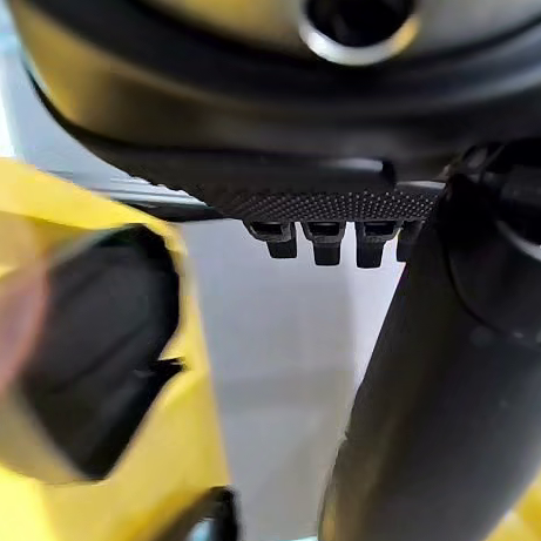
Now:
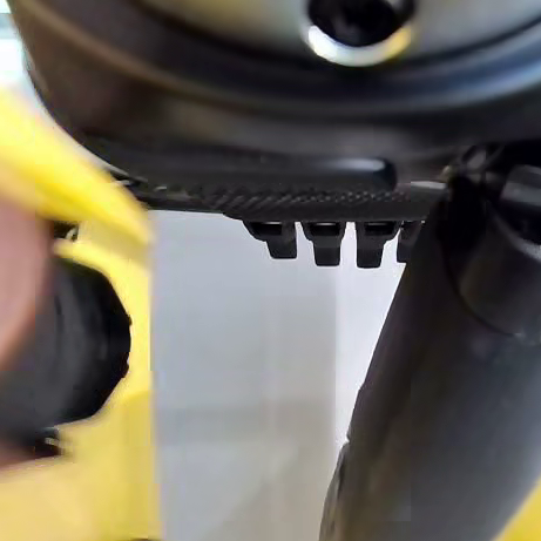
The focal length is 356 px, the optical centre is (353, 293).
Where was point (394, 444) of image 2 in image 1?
on the gripper
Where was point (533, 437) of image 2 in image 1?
on the gripper
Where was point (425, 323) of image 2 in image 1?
on the gripper
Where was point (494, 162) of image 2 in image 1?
on the gripper
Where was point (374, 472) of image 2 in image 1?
on the gripper
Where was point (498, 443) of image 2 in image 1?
on the gripper
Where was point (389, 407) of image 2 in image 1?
on the gripper
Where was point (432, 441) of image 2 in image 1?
on the gripper
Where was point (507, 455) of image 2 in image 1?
on the gripper
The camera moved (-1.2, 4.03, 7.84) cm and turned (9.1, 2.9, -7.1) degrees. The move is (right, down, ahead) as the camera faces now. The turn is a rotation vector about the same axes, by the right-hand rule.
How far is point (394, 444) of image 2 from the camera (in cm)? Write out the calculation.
Match in image 1: it moves with the camera, so can't triangulate
Depth by eye: about 7.0 cm
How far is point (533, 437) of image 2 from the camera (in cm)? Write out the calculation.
Match in image 1: it moves with the camera, so can't triangulate
Depth by eye: about 6.2 cm
